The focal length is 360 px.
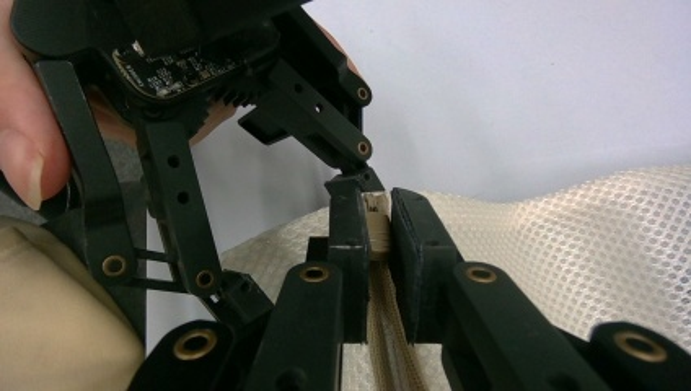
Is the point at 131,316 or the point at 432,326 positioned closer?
the point at 432,326

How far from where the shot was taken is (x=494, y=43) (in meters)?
0.239

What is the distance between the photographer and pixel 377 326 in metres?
0.089

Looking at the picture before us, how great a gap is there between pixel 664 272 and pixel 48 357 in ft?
0.968

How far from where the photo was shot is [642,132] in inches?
8.06

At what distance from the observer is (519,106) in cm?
21.5

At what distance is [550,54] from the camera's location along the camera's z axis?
23.4 cm

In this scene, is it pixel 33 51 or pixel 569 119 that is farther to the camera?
pixel 569 119

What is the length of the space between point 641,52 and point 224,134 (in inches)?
10.84

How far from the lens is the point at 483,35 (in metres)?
0.243

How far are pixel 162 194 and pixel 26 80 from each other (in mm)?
43

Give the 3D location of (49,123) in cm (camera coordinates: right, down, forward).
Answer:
(-7.5, -1.8, 8.9)

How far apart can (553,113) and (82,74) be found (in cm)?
23.0

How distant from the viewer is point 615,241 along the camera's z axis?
13.2 centimetres

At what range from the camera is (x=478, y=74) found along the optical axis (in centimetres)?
22.7

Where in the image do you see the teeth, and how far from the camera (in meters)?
(390, 359), 0.087 meters

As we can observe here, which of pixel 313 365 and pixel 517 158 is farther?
pixel 517 158

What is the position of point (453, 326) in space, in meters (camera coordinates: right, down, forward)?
(0.021, 0.025, 0.068)
